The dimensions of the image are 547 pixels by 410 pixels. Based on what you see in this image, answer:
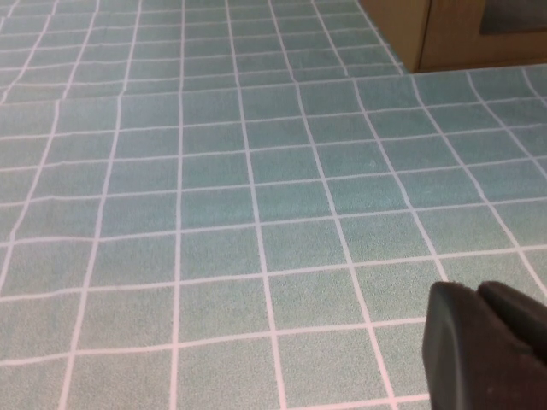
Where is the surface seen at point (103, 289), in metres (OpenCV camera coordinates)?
(-0.085, 0.039, 0.258)

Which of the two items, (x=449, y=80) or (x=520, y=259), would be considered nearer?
(x=520, y=259)

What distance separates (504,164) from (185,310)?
217 millimetres

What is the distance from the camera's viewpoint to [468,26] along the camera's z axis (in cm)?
40.4

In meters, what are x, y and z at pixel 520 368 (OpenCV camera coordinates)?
(0.038, 0.025, 0.081)

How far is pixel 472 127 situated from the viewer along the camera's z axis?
36.0 cm

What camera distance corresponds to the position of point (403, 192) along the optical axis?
309 mm

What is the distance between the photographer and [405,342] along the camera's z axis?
0.23 m

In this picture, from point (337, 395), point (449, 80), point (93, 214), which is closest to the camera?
point (337, 395)

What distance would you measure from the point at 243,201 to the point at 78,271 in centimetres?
9.8

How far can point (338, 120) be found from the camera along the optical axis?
37.0 centimetres

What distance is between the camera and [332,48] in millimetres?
460

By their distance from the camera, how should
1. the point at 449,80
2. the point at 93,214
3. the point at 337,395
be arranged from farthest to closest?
the point at 449,80 > the point at 93,214 > the point at 337,395

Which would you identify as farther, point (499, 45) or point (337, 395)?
point (499, 45)

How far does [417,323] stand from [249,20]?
1.230 feet

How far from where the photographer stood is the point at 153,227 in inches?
11.48

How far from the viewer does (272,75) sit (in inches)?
16.75

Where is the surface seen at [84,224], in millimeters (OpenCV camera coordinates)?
(-108, 8, 295)

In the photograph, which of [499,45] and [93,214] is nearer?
[93,214]

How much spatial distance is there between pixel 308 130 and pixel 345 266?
0.13 metres

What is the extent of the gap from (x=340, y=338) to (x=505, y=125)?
216mm

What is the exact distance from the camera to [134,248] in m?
0.28

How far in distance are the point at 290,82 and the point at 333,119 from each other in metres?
0.06
